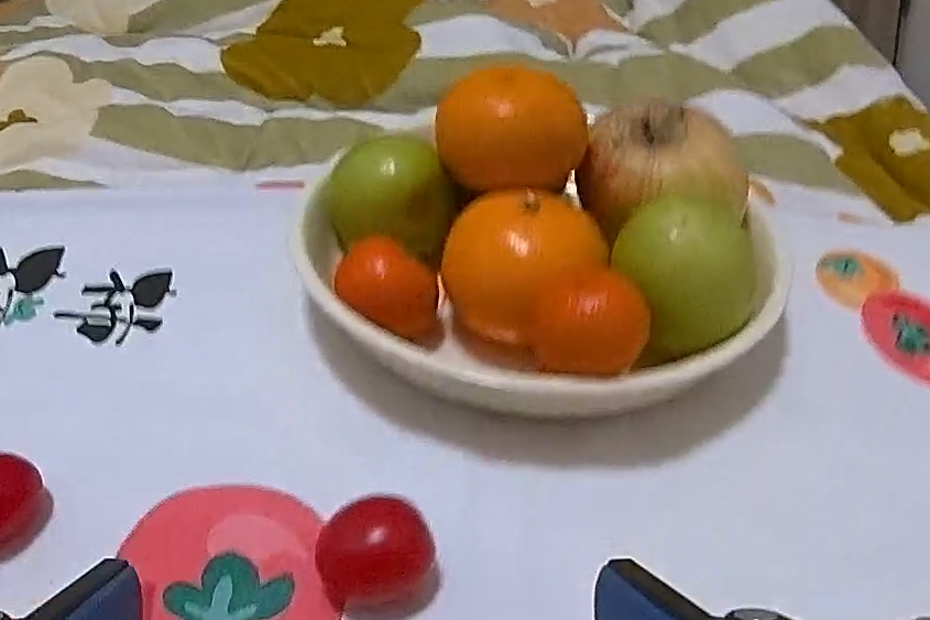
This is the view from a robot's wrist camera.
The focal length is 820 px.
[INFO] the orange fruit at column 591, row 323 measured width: 37 millimeters
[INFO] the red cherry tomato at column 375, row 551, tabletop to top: 24 millimeters
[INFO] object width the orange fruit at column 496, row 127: 57 millimeters
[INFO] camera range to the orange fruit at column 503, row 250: 273 millimeters
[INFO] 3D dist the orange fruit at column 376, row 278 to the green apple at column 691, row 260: 107 millimeters
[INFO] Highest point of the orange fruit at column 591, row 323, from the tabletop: 56 millimeters
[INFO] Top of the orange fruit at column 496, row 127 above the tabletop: 83 millimeters
